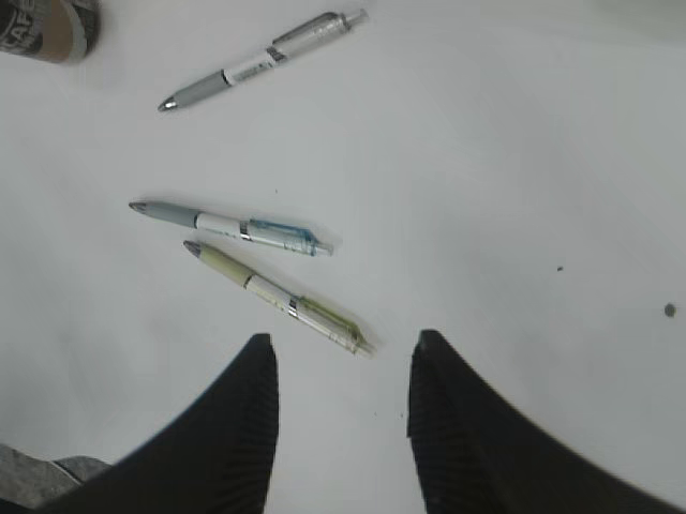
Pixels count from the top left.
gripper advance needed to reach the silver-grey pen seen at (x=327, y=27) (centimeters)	23.9
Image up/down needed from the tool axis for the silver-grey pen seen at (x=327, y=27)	up
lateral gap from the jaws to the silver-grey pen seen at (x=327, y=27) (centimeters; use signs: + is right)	-0.3
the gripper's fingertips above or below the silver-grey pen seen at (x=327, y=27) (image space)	below
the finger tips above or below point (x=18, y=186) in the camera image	below
